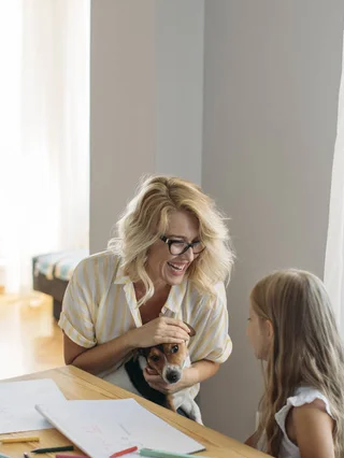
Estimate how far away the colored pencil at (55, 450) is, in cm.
184.2
